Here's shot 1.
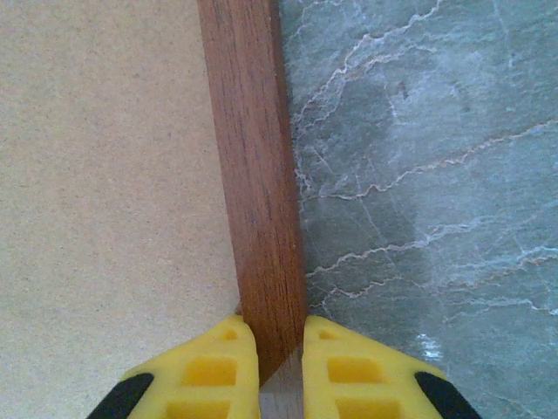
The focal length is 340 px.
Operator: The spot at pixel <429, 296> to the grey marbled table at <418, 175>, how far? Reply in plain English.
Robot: It comes to 1.3 inches.
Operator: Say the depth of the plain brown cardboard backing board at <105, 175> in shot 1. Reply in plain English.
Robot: Roughly 3.9 inches.
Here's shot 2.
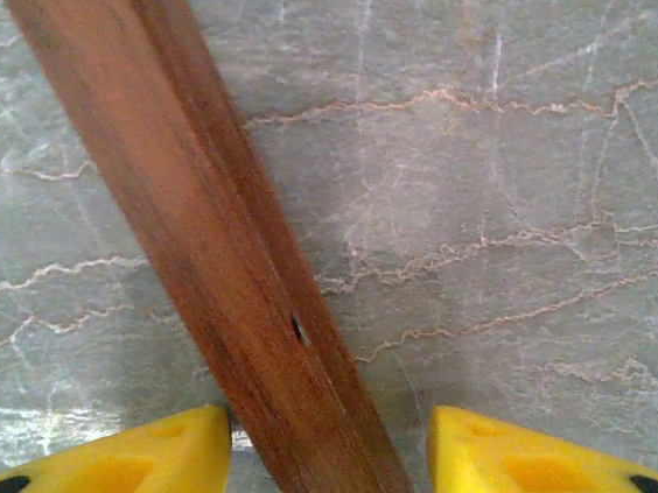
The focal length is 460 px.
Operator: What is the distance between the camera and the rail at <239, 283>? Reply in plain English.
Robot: It's about 2.8 inches away.
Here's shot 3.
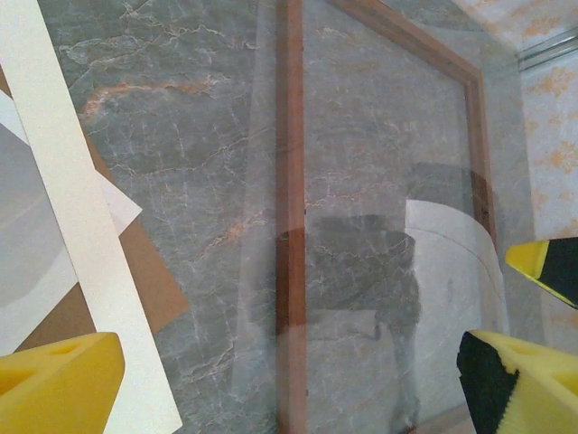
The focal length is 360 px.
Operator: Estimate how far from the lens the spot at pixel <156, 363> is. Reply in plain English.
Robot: Looks like 7.9 inches.
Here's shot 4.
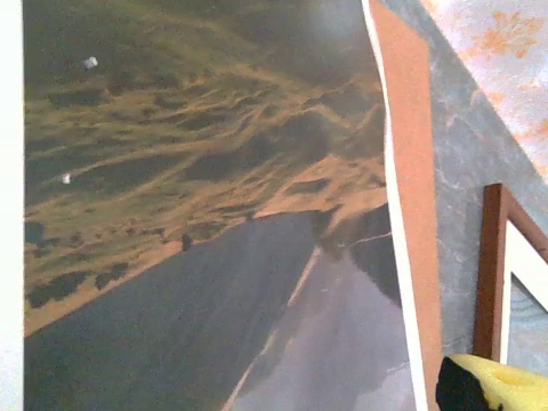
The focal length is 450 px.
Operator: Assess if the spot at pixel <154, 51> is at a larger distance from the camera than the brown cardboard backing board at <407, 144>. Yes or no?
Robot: no
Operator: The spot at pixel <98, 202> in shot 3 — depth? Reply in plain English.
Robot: 7.5 inches, roughly.
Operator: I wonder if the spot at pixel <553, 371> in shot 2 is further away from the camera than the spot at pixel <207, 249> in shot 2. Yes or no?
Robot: yes
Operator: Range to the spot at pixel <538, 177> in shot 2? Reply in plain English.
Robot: The spot at pixel <538, 177> in shot 2 sits about 3.5 inches away.
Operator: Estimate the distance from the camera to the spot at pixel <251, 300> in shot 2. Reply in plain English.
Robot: 2.9 inches, roughly.
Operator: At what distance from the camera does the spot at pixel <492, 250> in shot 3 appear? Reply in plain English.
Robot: Estimated at 18.9 inches.
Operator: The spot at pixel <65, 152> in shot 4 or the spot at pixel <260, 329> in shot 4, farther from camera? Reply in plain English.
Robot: The spot at pixel <260, 329> in shot 4 lies farther out.
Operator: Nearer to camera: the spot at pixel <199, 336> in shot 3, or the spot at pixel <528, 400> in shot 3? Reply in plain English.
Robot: The spot at pixel <528, 400> in shot 3 is closer to the camera.
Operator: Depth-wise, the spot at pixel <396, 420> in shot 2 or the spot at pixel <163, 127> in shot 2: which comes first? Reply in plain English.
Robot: The spot at pixel <163, 127> in shot 2 is closer.
